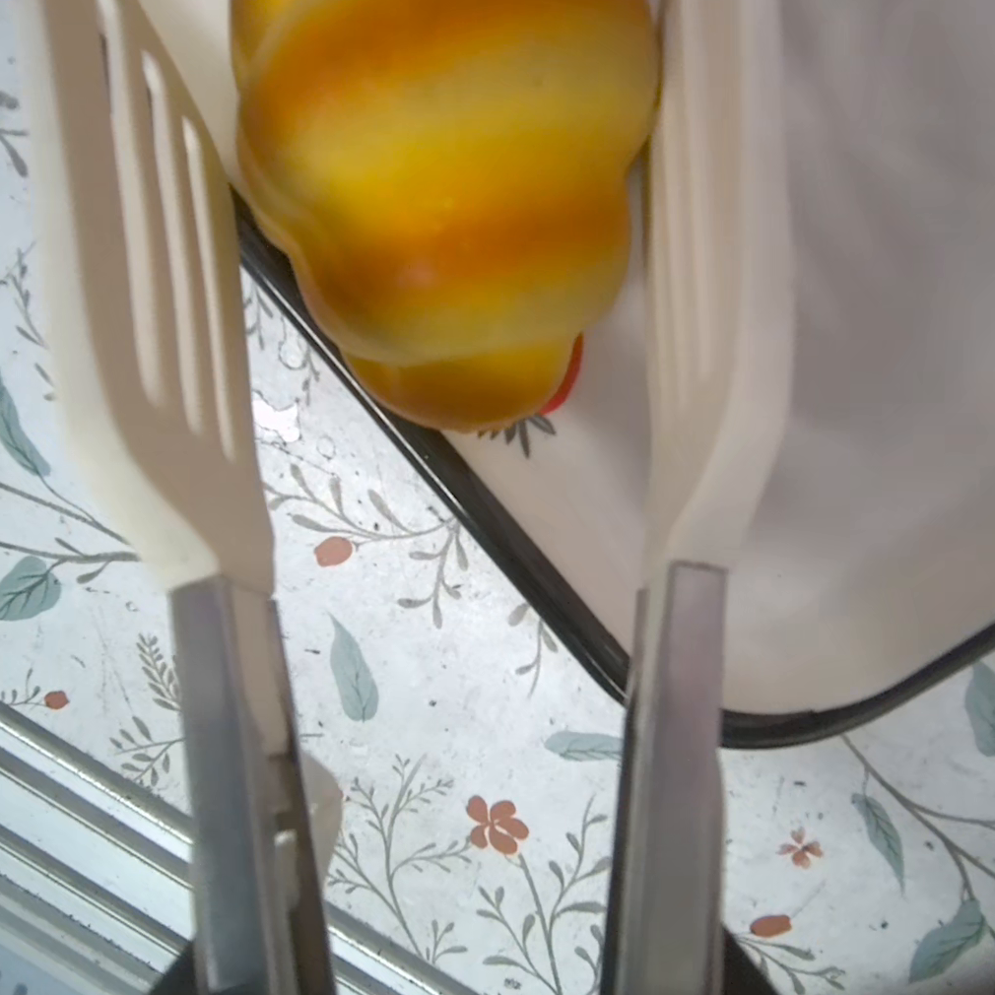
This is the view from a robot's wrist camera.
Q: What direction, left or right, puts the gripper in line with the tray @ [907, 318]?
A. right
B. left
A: A
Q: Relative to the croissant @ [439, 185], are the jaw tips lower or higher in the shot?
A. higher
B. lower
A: B
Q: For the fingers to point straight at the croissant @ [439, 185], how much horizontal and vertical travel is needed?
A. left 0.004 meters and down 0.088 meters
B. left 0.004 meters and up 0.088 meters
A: B
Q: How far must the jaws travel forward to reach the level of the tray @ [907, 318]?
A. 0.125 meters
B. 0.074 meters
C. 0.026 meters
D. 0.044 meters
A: B
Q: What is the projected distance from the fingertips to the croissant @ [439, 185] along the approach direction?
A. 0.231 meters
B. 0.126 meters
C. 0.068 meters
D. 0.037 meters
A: D
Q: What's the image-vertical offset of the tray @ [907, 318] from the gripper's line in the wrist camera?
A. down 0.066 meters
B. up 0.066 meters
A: B
